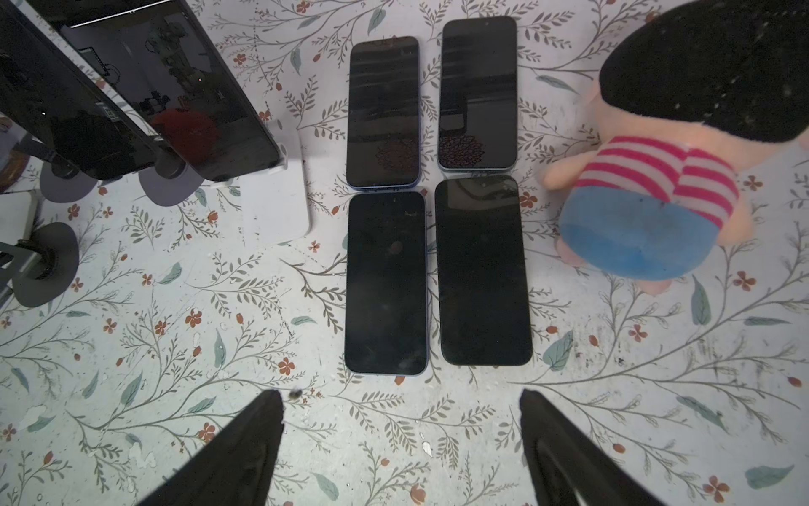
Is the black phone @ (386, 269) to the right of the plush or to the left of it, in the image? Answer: Left
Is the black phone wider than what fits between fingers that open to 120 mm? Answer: No
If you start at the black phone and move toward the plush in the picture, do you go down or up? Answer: Up
